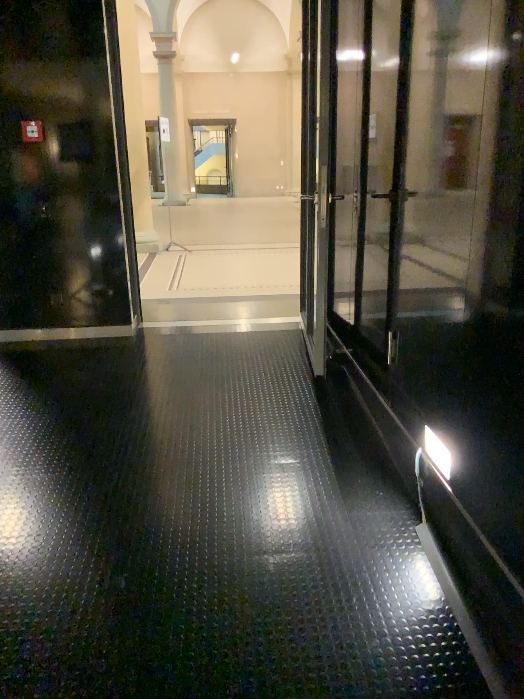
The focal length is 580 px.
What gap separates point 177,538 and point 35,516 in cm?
62

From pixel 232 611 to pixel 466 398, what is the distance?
107 centimetres

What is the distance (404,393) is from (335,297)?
1.63 metres

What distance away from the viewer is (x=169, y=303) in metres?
4.96

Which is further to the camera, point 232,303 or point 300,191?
point 232,303

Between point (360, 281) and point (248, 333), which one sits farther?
point (248, 333)

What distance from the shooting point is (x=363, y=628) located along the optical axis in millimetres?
1829

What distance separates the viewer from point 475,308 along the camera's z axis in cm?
191

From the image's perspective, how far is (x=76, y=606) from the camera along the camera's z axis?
1.93 m

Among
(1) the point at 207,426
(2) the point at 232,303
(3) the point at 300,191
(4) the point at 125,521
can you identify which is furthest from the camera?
(2) the point at 232,303

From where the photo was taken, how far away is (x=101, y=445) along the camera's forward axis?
2912 mm

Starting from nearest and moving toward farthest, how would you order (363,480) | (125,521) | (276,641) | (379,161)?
(276,641) < (125,521) < (363,480) < (379,161)

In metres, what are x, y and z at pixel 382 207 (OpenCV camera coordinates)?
(0.77, -0.85, 3.66)

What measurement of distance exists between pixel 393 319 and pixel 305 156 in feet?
4.98

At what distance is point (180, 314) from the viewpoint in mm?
4828

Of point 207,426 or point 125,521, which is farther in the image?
point 207,426

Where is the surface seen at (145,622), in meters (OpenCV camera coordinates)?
(-0.37, 0.90, 1.85)

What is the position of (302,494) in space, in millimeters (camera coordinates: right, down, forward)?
(181, 655, 2488)

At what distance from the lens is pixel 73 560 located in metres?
2.14

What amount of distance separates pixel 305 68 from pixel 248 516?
271 centimetres

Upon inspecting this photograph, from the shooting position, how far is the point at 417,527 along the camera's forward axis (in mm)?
2277

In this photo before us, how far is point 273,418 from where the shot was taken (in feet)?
10.3

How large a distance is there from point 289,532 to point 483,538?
0.74m
